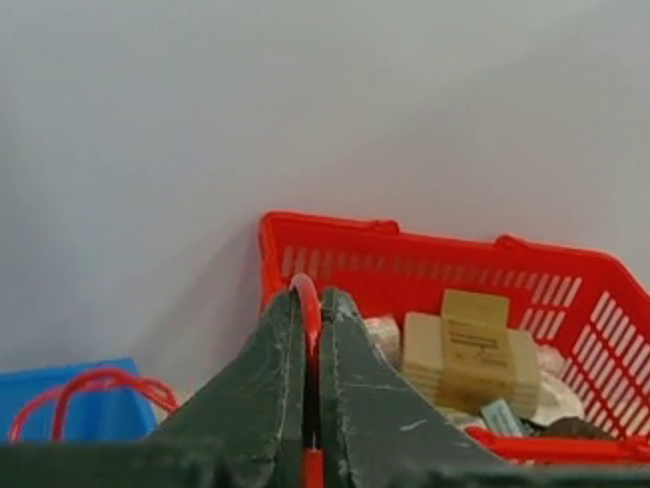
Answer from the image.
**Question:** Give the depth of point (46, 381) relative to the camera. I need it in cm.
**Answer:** Estimated at 75.8cm.

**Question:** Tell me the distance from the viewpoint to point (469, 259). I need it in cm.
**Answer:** 90.8cm or so.

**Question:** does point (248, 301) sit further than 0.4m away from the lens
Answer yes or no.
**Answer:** Yes

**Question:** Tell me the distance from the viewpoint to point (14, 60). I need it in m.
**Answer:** About 0.684m.

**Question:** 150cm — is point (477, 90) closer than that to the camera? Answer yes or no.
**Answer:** Yes

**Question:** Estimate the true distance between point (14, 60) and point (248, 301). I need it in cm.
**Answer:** About 36.5cm, straight-line.

